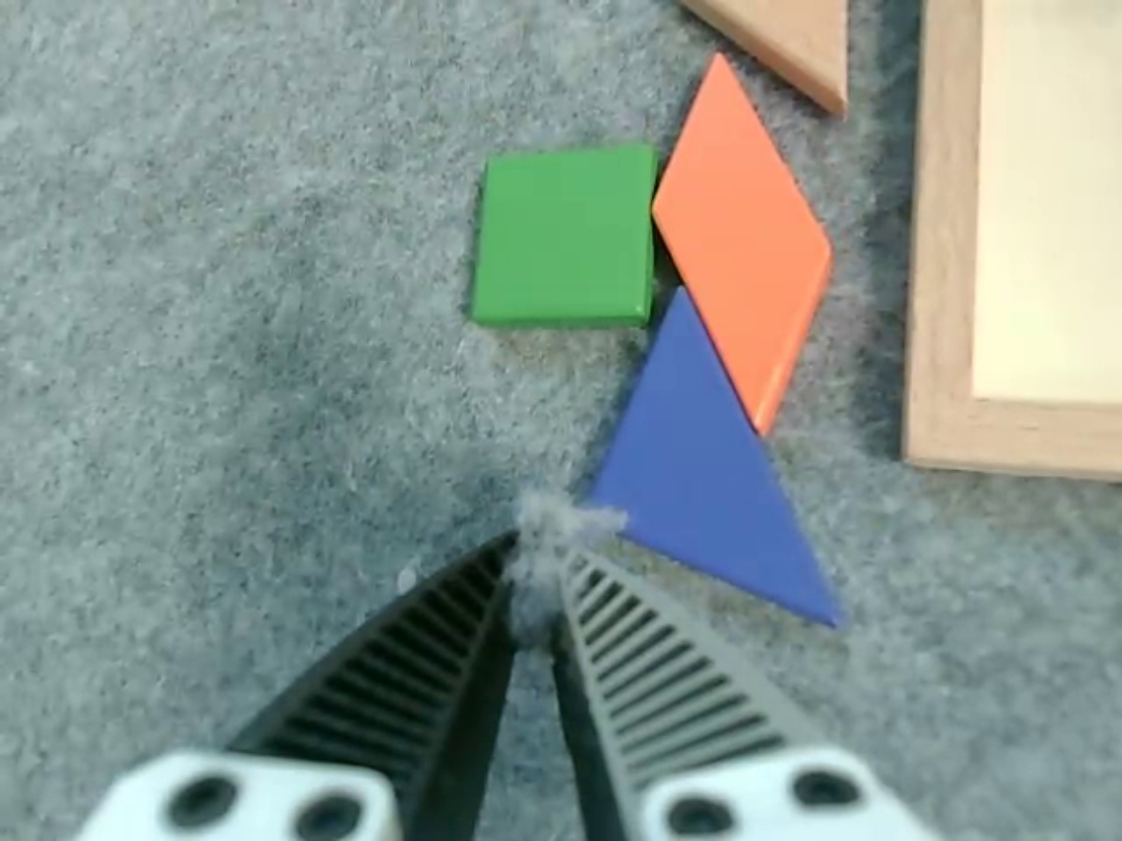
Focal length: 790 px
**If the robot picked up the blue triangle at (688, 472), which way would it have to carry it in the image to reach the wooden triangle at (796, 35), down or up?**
up

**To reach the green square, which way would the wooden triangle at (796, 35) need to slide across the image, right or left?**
left

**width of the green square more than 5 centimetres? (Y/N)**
N

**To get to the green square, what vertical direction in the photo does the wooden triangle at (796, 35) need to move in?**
down

